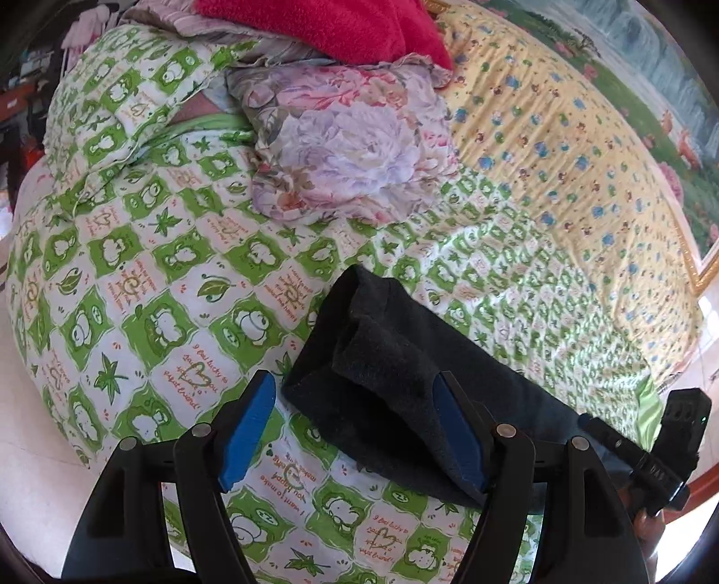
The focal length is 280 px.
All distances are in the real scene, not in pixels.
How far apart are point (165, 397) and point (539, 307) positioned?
1.774ft

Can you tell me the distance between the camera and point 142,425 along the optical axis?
11.1 centimetres

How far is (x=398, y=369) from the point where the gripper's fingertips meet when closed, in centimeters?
2.3

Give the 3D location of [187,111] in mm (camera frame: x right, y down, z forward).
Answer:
(-190, -219, 218)

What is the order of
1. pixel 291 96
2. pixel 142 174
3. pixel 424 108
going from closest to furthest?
pixel 142 174
pixel 291 96
pixel 424 108

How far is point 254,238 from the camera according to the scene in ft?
0.713

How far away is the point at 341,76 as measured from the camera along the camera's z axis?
0.936ft

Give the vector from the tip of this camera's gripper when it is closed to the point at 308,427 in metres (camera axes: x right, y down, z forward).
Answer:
(-0.028, 0.042, 0.026)

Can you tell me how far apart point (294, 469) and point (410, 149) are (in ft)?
1.468

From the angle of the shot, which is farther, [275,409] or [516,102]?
[516,102]

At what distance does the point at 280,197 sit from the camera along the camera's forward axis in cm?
25.8

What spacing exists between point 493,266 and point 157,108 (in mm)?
503

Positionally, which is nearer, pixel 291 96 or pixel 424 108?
pixel 291 96

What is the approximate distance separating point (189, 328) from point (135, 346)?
1.54 inches

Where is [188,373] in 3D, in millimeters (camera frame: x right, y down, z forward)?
(-98, 42, 140)

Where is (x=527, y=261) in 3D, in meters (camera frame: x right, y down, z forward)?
(0.349, -0.082, 0.474)

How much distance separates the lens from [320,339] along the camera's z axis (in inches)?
6.77

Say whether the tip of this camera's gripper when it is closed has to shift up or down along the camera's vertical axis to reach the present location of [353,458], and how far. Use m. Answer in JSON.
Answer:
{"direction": "down", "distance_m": 0.063}

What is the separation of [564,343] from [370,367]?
0.485 meters

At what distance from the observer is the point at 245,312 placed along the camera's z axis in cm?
17.9

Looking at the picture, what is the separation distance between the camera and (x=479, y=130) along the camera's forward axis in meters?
0.475

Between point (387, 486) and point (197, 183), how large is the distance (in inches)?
11.69

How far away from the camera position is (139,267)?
0.507ft

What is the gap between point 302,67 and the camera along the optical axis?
0.271m

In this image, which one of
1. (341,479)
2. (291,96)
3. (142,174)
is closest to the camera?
(341,479)

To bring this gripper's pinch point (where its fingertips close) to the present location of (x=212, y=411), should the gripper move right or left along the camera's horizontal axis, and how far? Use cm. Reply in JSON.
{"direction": "left", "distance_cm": 8.1}

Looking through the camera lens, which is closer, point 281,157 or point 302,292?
point 302,292
